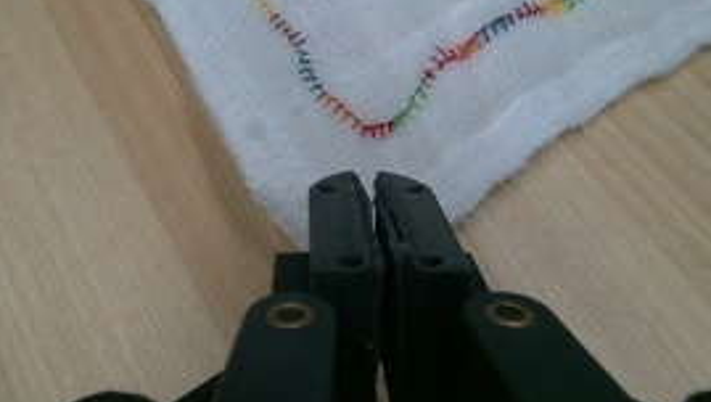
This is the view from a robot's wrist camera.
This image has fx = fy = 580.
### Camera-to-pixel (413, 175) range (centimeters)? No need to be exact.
12

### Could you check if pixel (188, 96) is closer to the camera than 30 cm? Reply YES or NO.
YES

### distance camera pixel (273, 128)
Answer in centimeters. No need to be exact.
11

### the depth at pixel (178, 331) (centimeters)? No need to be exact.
11

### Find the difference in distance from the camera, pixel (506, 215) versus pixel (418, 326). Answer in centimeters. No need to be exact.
6

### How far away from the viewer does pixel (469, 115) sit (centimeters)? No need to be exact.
13

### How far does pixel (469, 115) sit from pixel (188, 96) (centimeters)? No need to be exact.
6

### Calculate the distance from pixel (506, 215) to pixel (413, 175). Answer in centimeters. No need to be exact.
3

